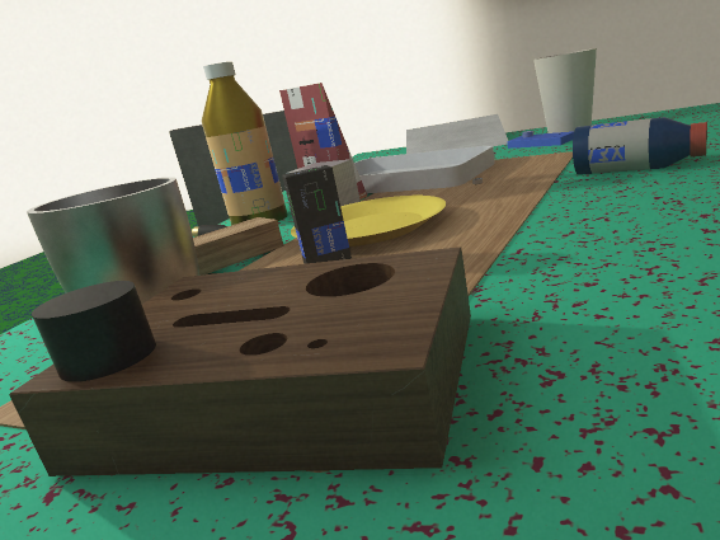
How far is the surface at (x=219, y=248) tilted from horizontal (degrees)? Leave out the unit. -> 90
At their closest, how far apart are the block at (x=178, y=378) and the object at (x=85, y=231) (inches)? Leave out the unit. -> 1.7
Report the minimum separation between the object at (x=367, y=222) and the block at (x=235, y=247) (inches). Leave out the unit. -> 0.4
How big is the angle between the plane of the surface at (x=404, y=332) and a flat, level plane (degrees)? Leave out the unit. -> 0
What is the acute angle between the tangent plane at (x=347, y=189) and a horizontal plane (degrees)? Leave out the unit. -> 90
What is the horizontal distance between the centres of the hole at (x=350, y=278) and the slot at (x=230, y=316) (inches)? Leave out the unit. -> 2.3
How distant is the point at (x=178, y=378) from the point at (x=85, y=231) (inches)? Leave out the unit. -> 7.3
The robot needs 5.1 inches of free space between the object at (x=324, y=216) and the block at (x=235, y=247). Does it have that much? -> no
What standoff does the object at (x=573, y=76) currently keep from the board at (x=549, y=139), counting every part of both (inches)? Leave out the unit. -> 0.7
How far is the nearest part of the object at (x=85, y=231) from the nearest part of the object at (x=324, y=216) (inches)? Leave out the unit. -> 2.8
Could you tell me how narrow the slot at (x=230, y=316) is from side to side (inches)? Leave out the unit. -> 0.6
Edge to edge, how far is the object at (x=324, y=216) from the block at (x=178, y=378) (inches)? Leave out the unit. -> 4.0
